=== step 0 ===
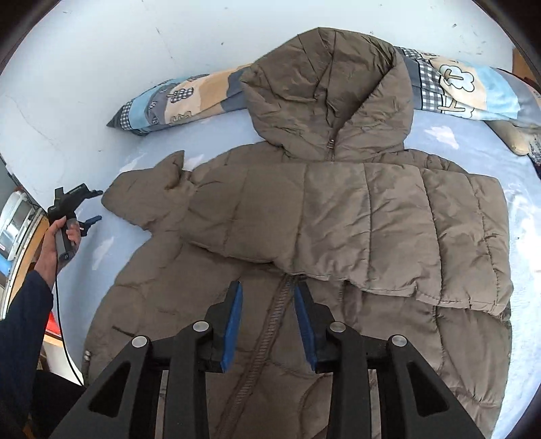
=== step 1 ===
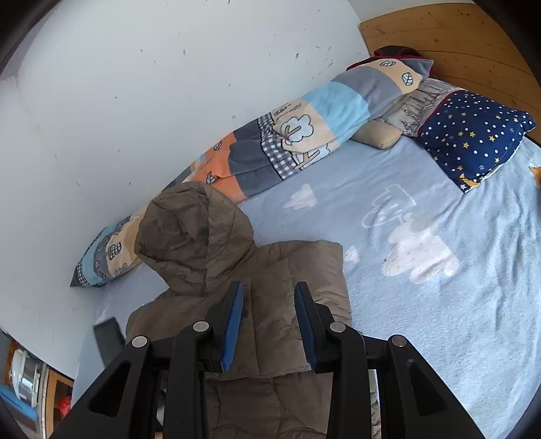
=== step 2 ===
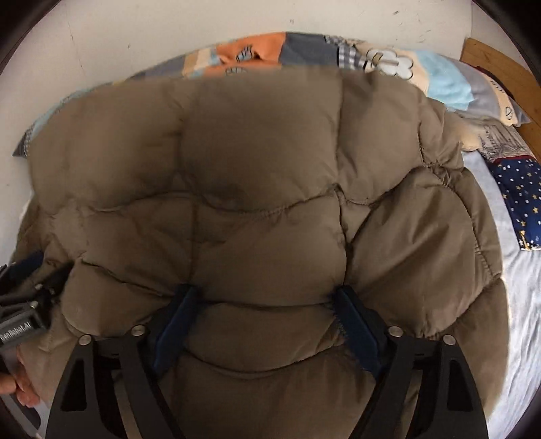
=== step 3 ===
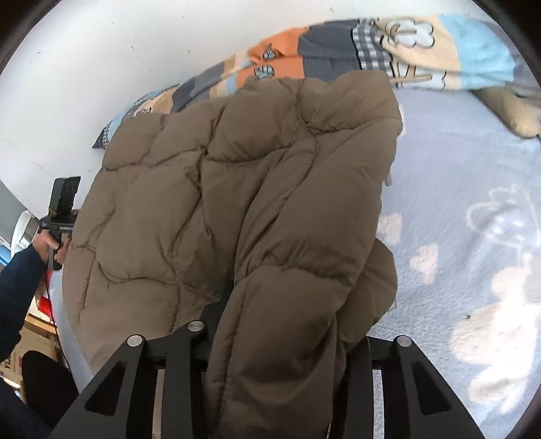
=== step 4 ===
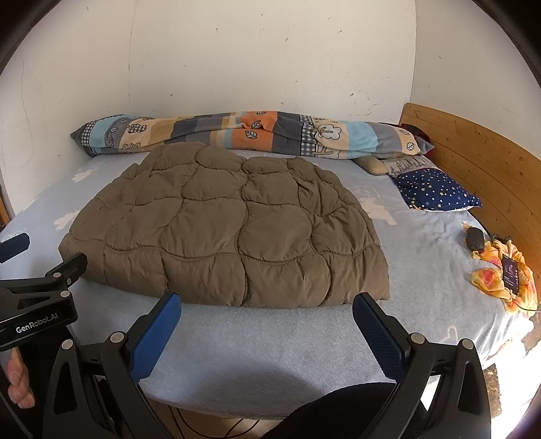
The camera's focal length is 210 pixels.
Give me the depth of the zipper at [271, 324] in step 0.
Its depth is about 170 millimetres.
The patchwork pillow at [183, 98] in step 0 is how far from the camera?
That's 599 millimetres.
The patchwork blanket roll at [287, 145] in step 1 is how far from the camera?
The patchwork blanket roll at [287, 145] in step 1 sits about 535 millimetres away.
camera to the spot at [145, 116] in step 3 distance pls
189 millimetres, roughly.
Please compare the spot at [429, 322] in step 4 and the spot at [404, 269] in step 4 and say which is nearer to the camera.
It's the spot at [429, 322] in step 4.
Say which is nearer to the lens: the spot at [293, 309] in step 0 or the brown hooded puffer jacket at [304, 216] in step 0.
The spot at [293, 309] in step 0 is the nearer one.
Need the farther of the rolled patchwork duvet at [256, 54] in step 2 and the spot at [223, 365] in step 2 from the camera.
The rolled patchwork duvet at [256, 54] in step 2 lies farther out.
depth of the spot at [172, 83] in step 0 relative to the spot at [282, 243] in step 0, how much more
About 483 millimetres.
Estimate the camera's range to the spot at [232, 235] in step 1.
409 millimetres.
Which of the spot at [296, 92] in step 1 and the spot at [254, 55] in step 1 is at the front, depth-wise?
The spot at [254, 55] in step 1, by the look of it.
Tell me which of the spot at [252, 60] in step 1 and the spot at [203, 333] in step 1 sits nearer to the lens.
Should be the spot at [203, 333] in step 1.
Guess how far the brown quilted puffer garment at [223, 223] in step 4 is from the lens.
263 millimetres from the camera.
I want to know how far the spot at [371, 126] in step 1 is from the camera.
It's about 486 millimetres away.
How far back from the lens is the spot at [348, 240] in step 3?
I'd estimate 69 millimetres.
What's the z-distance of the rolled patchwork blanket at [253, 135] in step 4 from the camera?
It's roughly 796 millimetres from the lens.
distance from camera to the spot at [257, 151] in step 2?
103 millimetres from the camera.
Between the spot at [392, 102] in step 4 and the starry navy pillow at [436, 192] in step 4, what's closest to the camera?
The starry navy pillow at [436, 192] in step 4 is closer.
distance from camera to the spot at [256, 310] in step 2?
Around 102 millimetres.
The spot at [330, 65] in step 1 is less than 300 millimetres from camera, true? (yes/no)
No
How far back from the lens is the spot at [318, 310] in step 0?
I'd estimate 89 millimetres.
